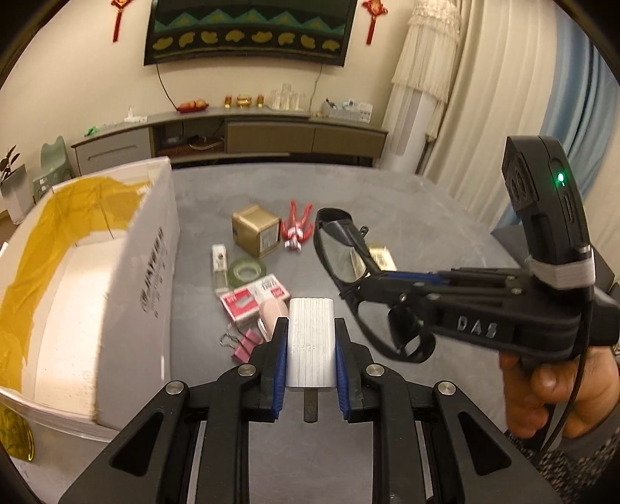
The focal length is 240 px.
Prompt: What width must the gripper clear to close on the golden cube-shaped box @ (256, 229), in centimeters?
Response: 7.5 cm

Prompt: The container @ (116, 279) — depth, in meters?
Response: 0.112 m

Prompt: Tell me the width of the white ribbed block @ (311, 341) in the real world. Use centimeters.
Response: 2.0 cm

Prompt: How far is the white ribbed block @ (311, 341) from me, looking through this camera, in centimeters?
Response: 9.5 cm

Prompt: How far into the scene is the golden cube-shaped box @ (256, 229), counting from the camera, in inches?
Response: 11.4 in

